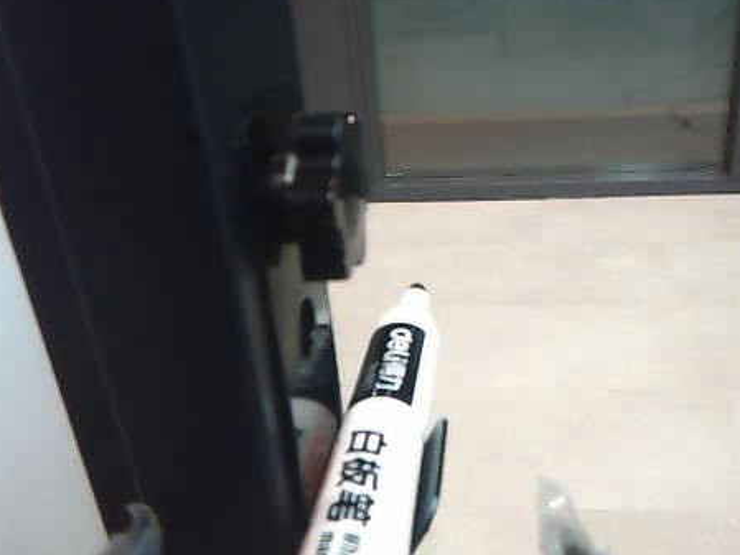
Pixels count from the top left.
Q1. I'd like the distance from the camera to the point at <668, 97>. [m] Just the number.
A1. 2.03

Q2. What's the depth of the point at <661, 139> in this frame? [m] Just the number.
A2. 2.09

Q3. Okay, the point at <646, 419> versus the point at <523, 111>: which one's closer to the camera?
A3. point at <646, 419>

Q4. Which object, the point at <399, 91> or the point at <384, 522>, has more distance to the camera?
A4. point at <399, 91>

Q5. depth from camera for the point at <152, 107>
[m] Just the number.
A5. 0.08

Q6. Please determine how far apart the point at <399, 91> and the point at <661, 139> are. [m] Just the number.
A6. 0.77

